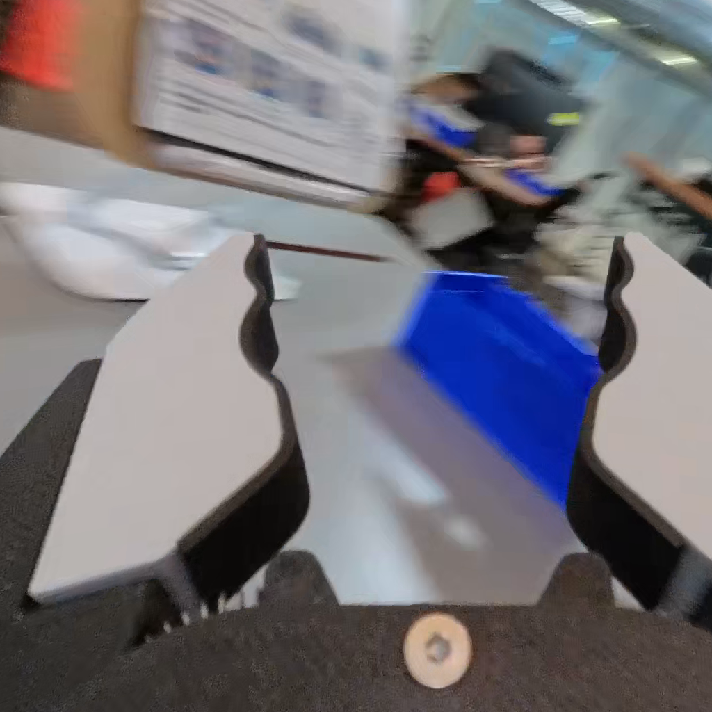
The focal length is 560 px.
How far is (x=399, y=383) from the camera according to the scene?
60.9 centimetres

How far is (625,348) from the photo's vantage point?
0.087 meters

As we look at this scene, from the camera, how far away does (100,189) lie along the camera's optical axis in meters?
0.612

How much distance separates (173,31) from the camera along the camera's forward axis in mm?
367

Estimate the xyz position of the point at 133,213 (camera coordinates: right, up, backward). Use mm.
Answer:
(-216, 150, -597)

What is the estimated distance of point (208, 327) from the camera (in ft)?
0.325

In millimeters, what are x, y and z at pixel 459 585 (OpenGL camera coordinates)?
(79, -157, -416)

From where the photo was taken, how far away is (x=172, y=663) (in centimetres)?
5.7

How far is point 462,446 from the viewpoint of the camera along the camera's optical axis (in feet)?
1.857

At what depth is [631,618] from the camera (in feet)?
0.173

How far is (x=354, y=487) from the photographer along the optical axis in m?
0.443

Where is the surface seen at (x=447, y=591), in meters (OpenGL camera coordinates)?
(0.068, -0.156, -0.405)
